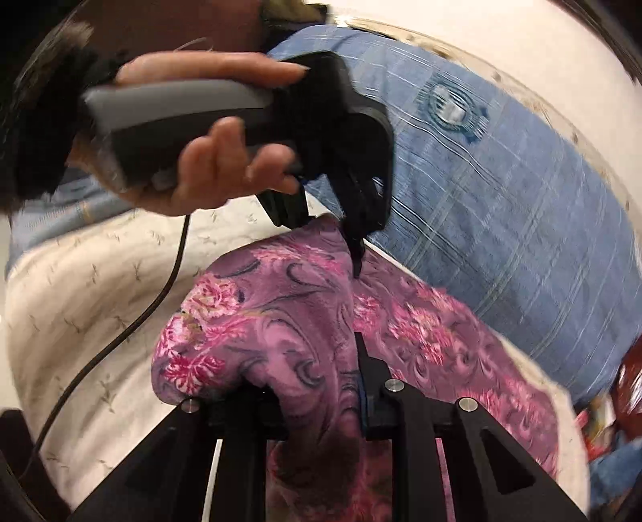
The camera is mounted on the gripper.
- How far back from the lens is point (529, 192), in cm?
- 30.1 cm or so.
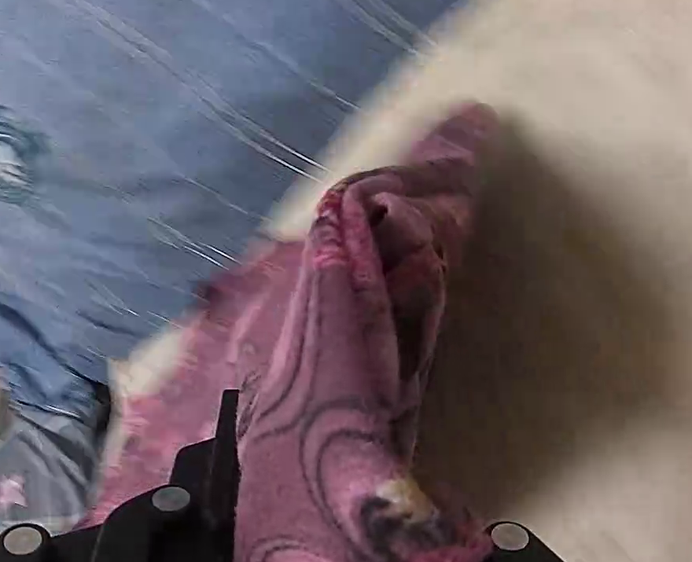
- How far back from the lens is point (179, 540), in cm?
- 6.6 cm or so.
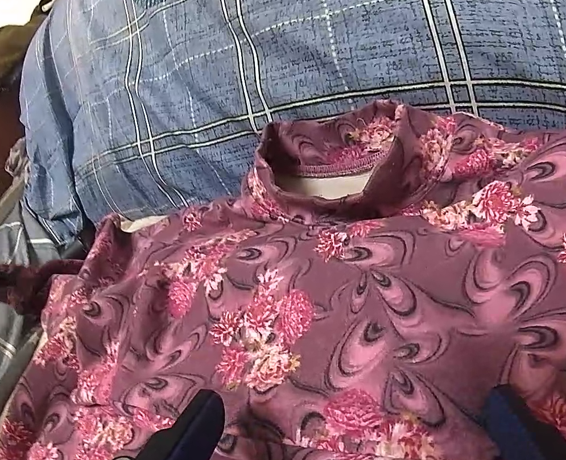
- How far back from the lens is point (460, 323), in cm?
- 11.6 cm or so.
